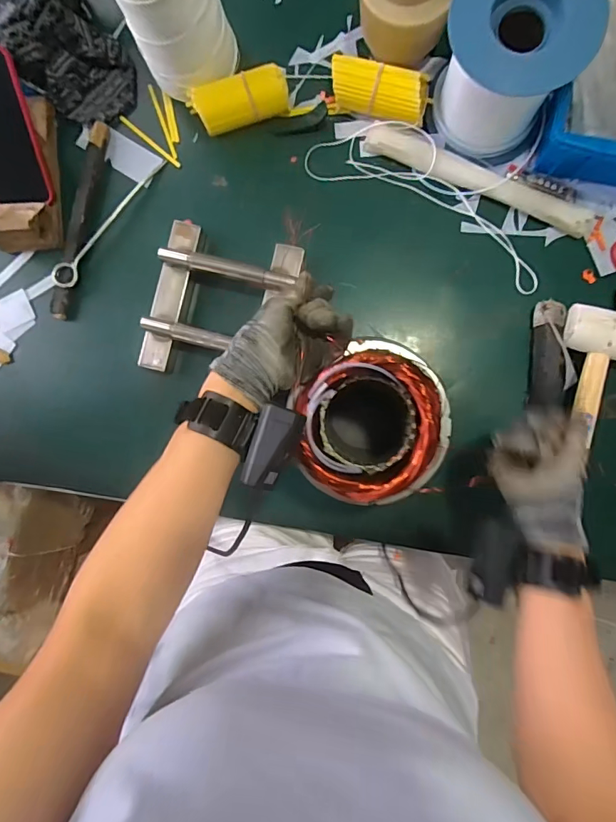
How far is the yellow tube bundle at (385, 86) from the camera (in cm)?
57.1
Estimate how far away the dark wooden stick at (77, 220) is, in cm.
60.1
